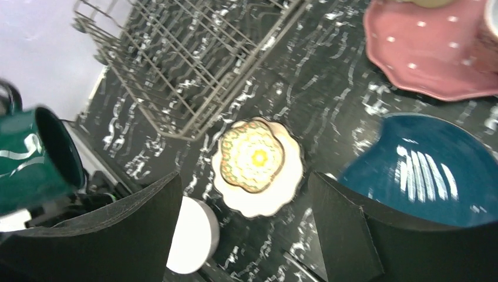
Closer to the jaws, the cup at 42,174 or is it the dish rack at 187,48?
A) the cup
B) the dish rack
Answer: A
